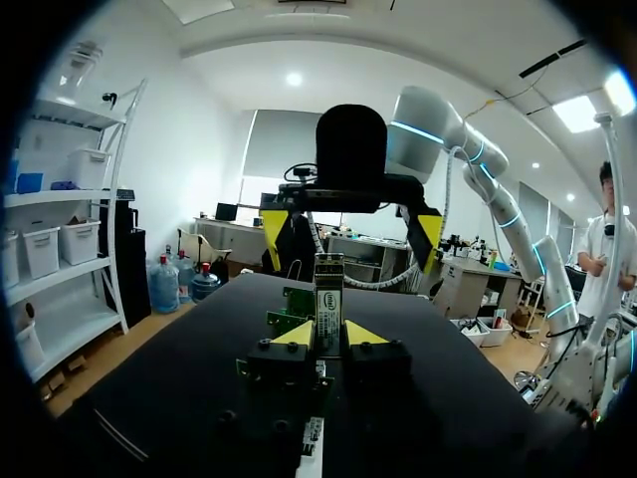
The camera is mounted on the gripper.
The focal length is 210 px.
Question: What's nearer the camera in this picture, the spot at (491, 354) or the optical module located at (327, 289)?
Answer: Closer: the optical module located at (327, 289)

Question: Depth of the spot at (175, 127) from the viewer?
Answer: 1.59 metres or so.

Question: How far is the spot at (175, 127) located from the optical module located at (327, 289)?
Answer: roughly 2.61 metres

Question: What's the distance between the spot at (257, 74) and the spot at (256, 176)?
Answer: Straight line: 1.59 metres.

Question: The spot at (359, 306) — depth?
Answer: About 0.59 metres from the camera.

